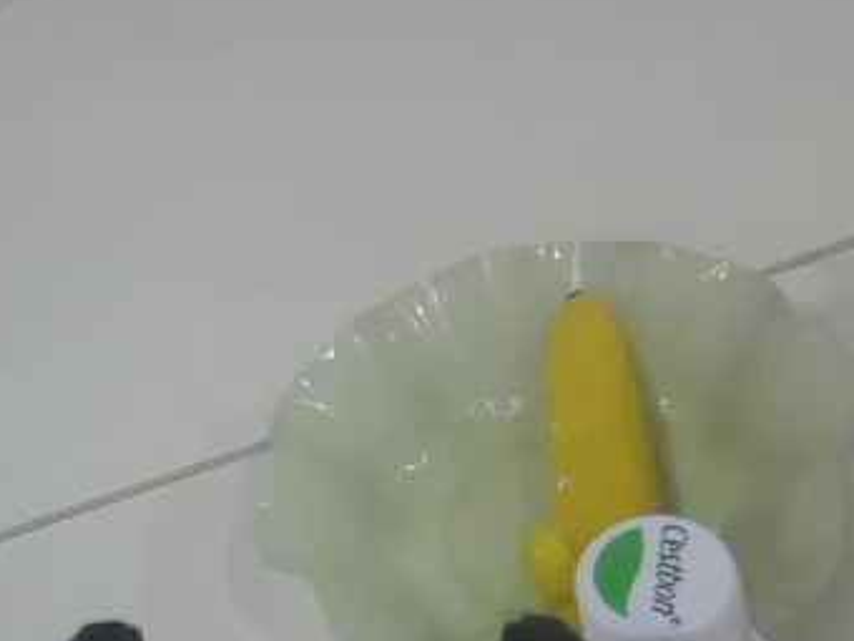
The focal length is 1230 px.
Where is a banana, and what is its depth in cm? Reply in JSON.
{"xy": [604, 448], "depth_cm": 45.7}
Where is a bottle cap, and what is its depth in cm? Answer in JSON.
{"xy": [659, 579], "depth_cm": 24.7}
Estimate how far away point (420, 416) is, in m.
0.529
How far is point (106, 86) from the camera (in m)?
0.890
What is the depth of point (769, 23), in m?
0.694
